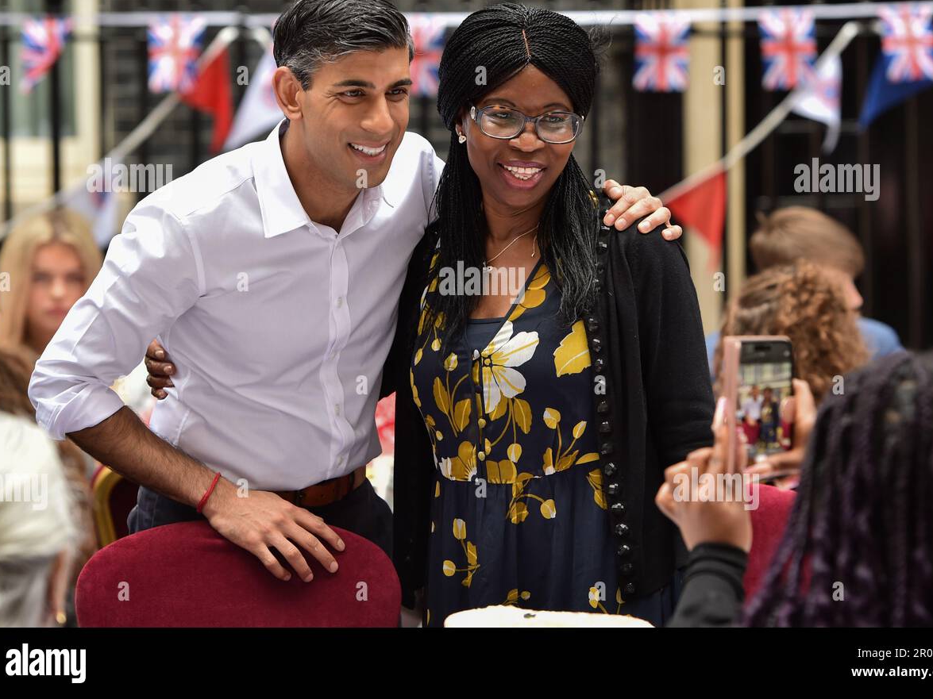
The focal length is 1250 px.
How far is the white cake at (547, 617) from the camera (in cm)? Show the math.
Edges: (444, 621), (648, 621)
True span: about 34.0 cm
Span in pixels = 648 - 444 = 204 px
Depth = focal length * true span / span in pixels = 1250 * 34.0 / 204 = 208.3 cm
